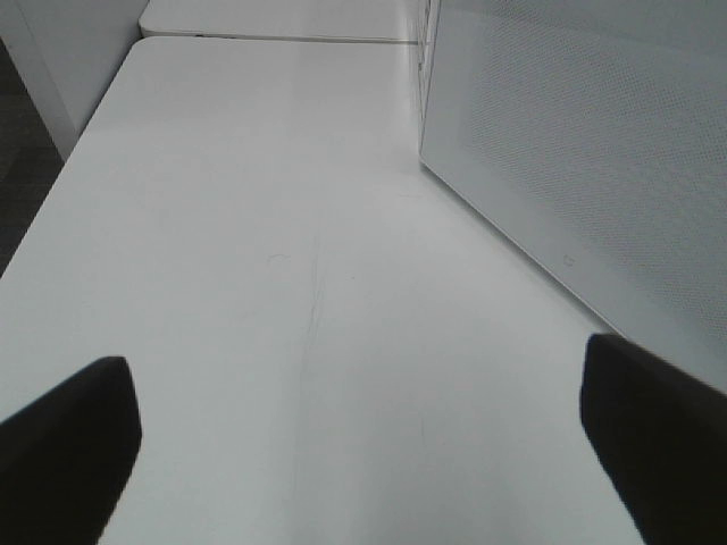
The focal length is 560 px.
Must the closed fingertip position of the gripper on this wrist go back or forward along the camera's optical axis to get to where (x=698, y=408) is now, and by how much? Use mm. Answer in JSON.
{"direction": "back", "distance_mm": 34}

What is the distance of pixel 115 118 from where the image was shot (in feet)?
1.947

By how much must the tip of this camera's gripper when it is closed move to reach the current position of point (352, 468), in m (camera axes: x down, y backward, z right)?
(0.110, -0.241, -0.005)

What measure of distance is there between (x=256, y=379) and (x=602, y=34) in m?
0.313

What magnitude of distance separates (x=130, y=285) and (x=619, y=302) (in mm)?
375

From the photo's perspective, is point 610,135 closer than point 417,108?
Yes

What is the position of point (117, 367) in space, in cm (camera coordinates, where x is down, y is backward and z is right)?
(2.4, -11.2, -4.8)

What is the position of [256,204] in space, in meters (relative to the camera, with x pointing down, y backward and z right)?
(-0.040, -0.516, -0.097)

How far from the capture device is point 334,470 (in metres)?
0.362

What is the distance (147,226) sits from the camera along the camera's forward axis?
49.6 centimetres

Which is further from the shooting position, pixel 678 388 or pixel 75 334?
pixel 75 334

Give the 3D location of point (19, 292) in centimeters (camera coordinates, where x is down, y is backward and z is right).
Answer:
(3.5, -44.8, -27.0)

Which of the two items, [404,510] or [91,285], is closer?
[404,510]

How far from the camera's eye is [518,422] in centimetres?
38.5

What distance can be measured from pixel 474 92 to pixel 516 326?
18.5 centimetres

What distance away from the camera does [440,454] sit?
1.211ft

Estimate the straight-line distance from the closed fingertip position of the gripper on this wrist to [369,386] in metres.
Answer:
0.287

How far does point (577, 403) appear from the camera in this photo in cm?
39.5

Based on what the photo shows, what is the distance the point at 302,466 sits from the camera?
0.363 m

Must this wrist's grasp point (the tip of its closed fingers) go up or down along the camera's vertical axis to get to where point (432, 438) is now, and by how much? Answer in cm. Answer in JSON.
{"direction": "down", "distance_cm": 9.6}

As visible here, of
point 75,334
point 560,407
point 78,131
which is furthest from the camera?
point 78,131

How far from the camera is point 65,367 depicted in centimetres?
40.6

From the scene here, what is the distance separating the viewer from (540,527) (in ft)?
1.122

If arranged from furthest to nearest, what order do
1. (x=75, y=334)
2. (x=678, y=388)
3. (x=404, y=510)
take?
(x=75, y=334) → (x=404, y=510) → (x=678, y=388)

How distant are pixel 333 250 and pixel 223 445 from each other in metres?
0.182

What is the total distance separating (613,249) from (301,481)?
25.8 centimetres

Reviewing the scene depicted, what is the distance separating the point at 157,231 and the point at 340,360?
206 mm
